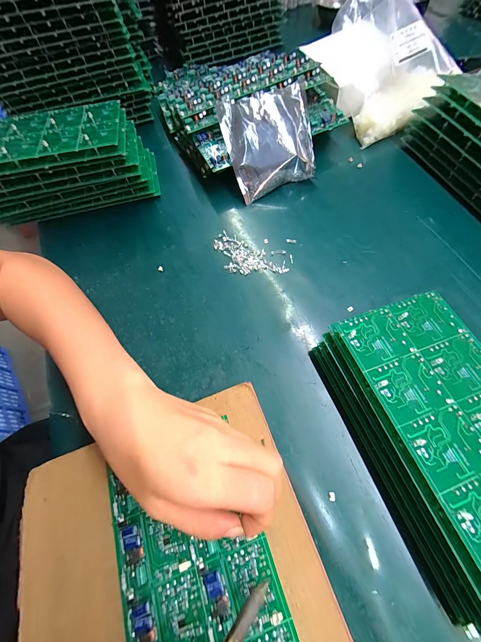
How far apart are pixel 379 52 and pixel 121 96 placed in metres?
0.44

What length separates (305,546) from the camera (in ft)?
0.66

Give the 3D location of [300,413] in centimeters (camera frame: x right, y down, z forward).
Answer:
(5.8, 8.9, 25.7)

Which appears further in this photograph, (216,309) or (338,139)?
(338,139)

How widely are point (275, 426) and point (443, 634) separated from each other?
0.573ft

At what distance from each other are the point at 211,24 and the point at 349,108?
1.153 feet

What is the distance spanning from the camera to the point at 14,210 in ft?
1.19

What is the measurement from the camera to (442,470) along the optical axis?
0.19 metres

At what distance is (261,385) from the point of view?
10.75 inches

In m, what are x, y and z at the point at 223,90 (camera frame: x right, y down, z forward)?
(-0.027, -0.367, 0.427)

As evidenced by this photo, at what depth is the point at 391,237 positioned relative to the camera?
1.130ft

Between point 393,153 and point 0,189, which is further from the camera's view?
point 393,153

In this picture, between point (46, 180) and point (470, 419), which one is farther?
point (46, 180)

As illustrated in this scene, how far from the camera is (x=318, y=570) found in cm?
19.5

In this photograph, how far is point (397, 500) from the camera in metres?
0.22

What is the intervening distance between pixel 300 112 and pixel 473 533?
18.97 inches

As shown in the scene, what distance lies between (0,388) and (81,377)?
1.12 m

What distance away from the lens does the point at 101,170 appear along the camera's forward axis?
1.097ft

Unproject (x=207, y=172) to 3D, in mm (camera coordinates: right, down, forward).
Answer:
(-51, -231, 418)

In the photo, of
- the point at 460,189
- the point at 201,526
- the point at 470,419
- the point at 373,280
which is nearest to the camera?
the point at 201,526

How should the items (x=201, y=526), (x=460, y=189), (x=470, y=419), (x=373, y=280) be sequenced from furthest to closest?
(x=460, y=189) > (x=373, y=280) > (x=470, y=419) > (x=201, y=526)

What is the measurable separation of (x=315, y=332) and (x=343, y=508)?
6.25 inches

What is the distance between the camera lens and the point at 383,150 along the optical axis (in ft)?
1.45
